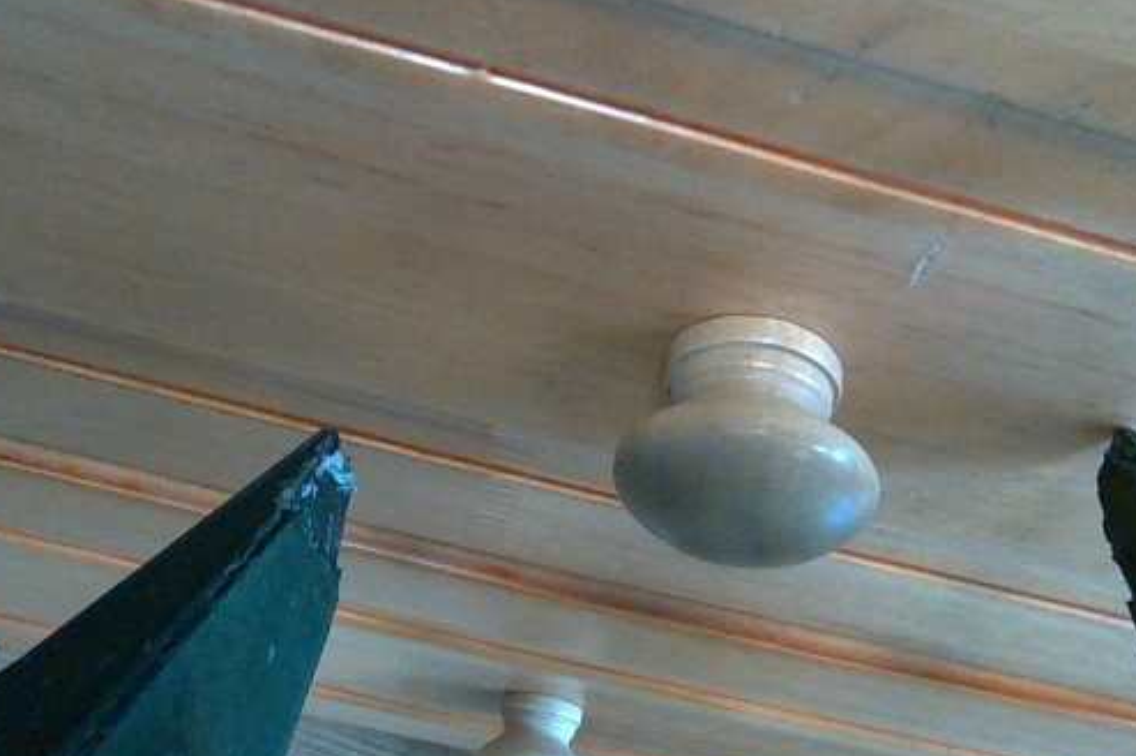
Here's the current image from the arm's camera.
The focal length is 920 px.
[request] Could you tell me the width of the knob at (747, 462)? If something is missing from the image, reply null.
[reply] approx. 0.021 metres
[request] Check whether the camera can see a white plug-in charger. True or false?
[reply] false
